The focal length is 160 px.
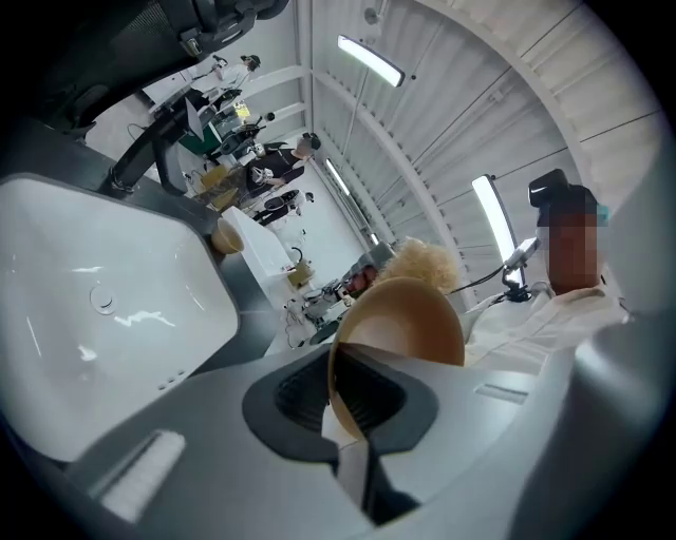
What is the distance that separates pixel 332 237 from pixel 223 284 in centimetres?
424.0

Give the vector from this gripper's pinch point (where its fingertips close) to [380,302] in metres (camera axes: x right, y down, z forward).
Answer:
(0.033, -0.023, 0.022)

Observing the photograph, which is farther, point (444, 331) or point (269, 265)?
point (269, 265)

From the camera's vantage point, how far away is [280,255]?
1.983 metres

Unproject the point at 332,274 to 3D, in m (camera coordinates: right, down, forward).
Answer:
(-0.015, 0.220, 4.530)

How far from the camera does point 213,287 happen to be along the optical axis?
319 mm

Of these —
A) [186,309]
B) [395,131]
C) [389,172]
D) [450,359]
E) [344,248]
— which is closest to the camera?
[450,359]

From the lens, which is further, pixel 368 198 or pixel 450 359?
pixel 368 198

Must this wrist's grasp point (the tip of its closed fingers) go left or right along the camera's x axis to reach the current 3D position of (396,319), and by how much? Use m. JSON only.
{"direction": "right", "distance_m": 0.051}

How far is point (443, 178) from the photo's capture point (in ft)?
5.438

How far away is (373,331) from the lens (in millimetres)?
136

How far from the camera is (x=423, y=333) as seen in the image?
0.440 feet

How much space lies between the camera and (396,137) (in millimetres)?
1891

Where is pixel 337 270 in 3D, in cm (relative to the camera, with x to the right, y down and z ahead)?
(13.5, 9.9, 452.8)

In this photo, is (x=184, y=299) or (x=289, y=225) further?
(x=289, y=225)

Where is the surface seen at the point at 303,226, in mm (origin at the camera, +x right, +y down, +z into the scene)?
(-831, -1174, 4468)

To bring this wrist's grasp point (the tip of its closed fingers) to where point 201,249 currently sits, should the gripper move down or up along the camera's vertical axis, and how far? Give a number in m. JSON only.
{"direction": "up", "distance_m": 0.097}

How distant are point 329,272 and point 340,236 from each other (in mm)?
1076

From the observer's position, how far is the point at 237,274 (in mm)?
435

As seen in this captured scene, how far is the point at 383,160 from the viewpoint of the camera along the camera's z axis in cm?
247.1

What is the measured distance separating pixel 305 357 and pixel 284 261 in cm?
201.6

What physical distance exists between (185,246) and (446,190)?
2509 millimetres

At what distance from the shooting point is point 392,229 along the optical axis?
3678mm

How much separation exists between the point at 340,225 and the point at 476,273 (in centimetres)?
346.6

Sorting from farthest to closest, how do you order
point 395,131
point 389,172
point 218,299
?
point 389,172, point 395,131, point 218,299

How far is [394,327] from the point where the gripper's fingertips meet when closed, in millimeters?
58

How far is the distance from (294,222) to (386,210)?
2.531 m
